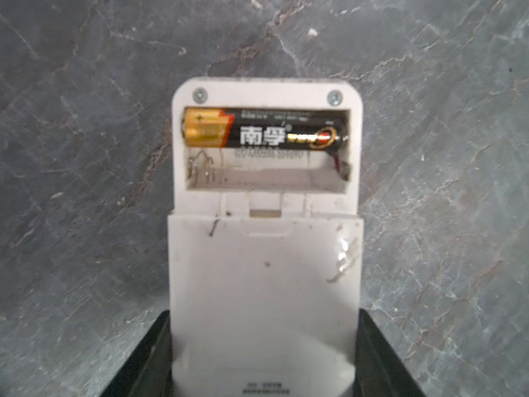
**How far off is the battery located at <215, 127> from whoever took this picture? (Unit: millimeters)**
74 millimeters from the camera.

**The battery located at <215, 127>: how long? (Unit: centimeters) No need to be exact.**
Somewhere around 4 centimeters.

